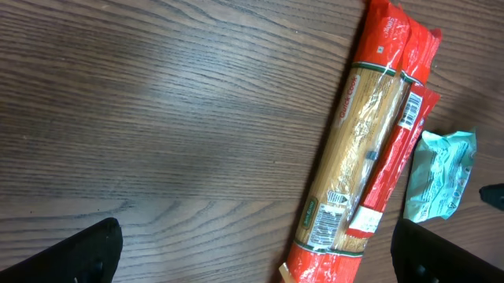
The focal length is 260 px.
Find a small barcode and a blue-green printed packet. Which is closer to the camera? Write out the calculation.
Small barcode: at (412, 108), depth ≈ 23.5 cm
Blue-green printed packet: at (443, 158), depth ≈ 29.0 cm
Compare the depths: 23.5 < 29.0
Closer: small barcode
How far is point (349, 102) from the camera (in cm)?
23.5
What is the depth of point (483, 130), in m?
0.353
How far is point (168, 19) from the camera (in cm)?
18.4
